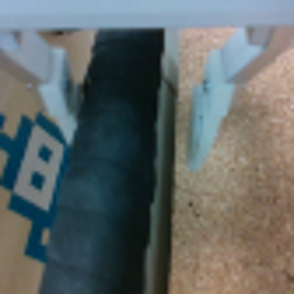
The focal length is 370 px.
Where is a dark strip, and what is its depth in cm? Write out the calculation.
Location: (110, 176)
Opposite edges: (71, 157), (151, 166)
Apparent size = √((151 - 71)² + (166 - 157)²) = 81 px
True size ≈ 2.8 cm
Depth = focal length × true size / apparent size = 370 × 2.8 / 81 = 12.8 cm
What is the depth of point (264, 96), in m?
0.287
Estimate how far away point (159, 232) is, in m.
0.310
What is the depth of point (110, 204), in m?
0.126
